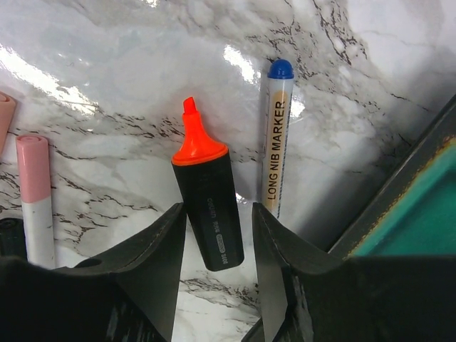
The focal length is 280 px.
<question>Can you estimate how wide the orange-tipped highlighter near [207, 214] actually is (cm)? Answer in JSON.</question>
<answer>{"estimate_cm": 2.7}</answer>
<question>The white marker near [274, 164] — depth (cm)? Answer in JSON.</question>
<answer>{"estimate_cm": 14.2}</answer>
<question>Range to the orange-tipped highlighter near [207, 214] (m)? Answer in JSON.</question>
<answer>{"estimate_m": 0.142}</answer>
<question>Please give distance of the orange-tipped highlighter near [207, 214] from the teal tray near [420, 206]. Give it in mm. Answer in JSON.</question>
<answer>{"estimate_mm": 123}</answer>
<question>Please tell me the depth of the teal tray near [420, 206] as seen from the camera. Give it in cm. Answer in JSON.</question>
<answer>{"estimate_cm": 16.0}</answer>
